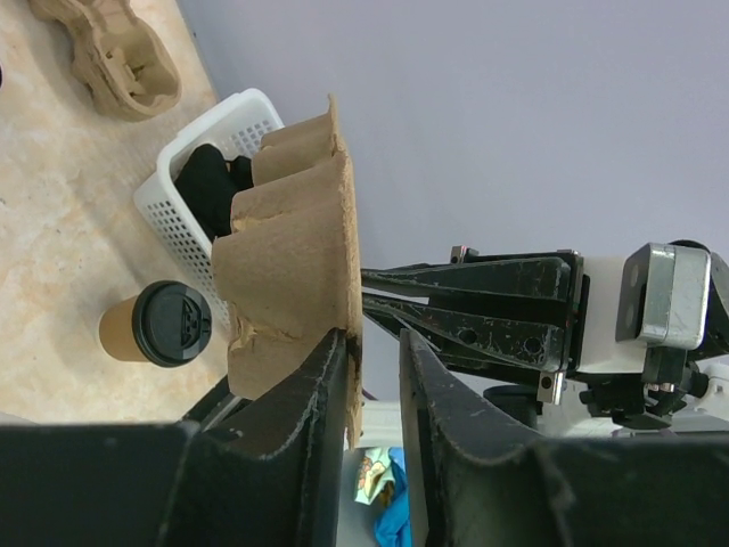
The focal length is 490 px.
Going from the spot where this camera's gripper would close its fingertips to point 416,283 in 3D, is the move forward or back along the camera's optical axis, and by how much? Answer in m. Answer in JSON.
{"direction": "forward", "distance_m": 0.115}

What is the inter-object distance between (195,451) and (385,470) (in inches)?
38.98

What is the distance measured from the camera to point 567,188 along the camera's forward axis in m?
0.72

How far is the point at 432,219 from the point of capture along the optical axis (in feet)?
2.66

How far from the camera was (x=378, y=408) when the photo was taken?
23.88 inches

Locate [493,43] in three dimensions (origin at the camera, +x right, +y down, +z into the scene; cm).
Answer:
(17.8, -31.6, 67.1)

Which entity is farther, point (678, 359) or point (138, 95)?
point (138, 95)

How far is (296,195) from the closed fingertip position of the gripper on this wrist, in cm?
5.7

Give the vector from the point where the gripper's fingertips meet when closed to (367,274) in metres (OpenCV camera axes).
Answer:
(-0.001, -0.019, 0.119)

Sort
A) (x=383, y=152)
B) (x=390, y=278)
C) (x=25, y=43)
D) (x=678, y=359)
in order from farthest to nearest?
1. (x=383, y=152)
2. (x=25, y=43)
3. (x=390, y=278)
4. (x=678, y=359)

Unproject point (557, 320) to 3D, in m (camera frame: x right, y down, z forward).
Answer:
(0.096, 0.023, 0.241)

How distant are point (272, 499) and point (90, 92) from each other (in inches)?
25.56

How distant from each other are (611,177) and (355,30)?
0.43 m

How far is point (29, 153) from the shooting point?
1.651 ft

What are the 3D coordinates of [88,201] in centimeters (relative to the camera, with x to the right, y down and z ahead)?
(-30.9, -8.1, 55.3)

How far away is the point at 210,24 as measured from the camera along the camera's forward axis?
80.8 cm

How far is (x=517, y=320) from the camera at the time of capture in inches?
9.85

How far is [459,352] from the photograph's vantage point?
276 mm

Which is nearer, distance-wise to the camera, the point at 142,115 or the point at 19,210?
the point at 19,210

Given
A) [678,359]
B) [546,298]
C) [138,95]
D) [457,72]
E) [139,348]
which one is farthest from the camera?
[457,72]

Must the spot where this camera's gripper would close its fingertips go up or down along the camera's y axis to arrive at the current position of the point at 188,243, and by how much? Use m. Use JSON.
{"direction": "up", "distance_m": 0.055}

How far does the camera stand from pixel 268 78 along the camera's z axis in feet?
2.66

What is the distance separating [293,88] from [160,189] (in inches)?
13.70

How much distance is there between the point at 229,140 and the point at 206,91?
9.5cm

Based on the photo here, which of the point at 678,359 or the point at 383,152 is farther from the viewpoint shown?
the point at 383,152

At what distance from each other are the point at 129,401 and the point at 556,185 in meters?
0.63

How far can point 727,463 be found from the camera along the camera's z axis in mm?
31
